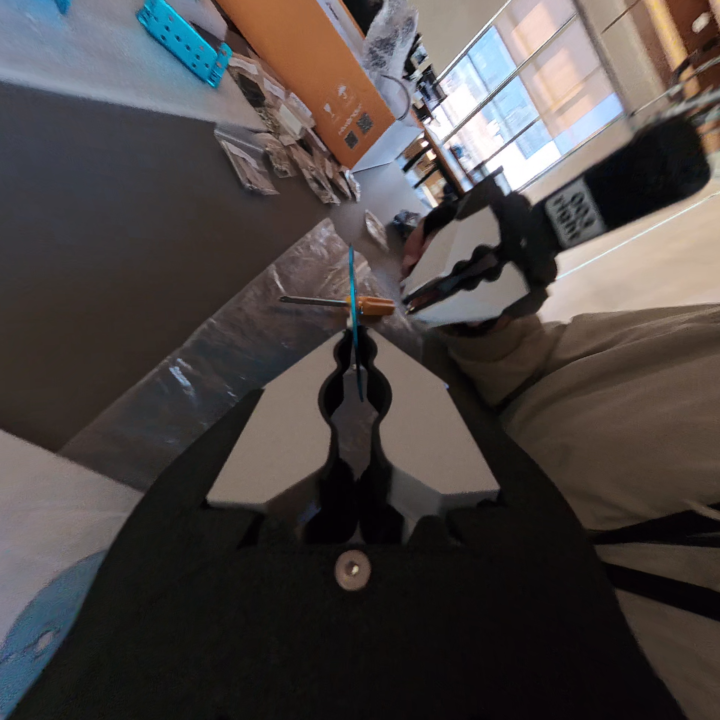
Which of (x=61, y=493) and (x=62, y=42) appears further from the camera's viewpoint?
(x=62, y=42)

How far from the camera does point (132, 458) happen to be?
10.9cm

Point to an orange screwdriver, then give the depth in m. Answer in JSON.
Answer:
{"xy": [374, 306], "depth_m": 0.274}

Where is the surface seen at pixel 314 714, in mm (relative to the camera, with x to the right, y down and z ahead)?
(-6, 43, 37)

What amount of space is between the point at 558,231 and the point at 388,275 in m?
0.18

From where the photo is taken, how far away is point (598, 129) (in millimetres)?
4740

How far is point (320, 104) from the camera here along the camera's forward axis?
0.37 m

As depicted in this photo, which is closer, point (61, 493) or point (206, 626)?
point (206, 626)

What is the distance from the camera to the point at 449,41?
15.601 feet

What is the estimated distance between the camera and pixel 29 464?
0.298 feet

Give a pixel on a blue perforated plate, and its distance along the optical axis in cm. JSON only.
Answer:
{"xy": [183, 47], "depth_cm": 22.4}

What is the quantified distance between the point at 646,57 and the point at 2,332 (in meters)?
6.97

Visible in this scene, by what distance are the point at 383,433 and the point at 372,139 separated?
1.384 ft

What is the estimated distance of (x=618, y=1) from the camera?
3.96m

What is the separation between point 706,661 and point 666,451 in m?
0.13

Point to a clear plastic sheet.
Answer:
(218, 362)

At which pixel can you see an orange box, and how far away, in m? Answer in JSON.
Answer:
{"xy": [311, 66], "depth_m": 0.353}

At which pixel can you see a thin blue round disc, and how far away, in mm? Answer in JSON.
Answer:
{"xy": [352, 280], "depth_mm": 137}

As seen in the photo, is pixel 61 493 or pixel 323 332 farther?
pixel 323 332

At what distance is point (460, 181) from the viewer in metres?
2.17

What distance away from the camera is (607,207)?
0.637 ft

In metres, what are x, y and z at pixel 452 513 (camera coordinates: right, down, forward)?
(0.019, 0.032, 0.062)
